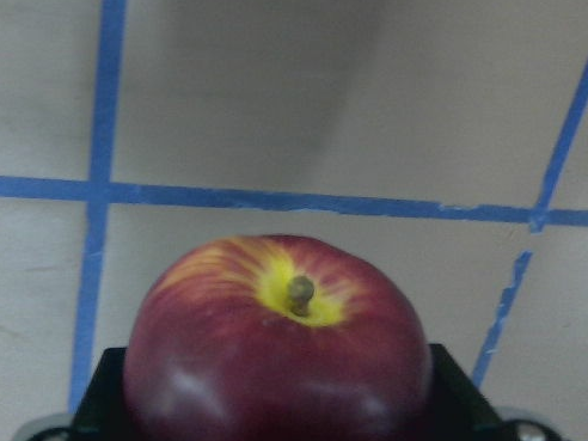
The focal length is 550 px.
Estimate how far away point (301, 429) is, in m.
0.11
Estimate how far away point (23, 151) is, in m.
0.24
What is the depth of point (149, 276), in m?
0.28
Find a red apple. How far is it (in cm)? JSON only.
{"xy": [276, 343], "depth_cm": 12.2}
